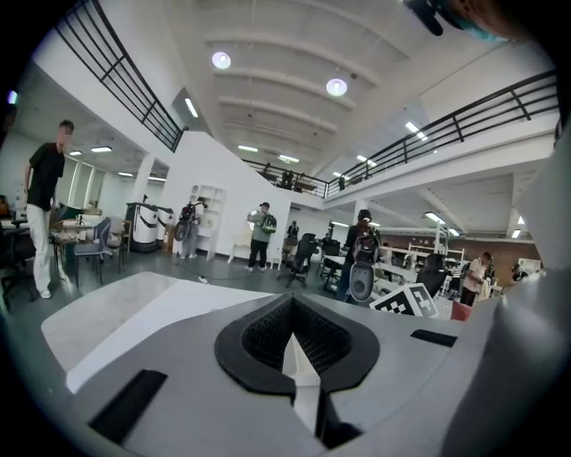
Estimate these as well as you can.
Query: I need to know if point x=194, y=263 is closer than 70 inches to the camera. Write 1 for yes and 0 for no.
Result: 0
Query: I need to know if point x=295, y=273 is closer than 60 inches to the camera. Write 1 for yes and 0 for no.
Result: 0
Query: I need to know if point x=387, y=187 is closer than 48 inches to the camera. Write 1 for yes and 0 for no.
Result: 0
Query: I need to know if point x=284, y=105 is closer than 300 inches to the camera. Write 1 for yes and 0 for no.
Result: 1
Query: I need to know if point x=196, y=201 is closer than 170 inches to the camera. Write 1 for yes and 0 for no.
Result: 1
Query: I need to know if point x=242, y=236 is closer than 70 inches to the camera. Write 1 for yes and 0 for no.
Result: 0
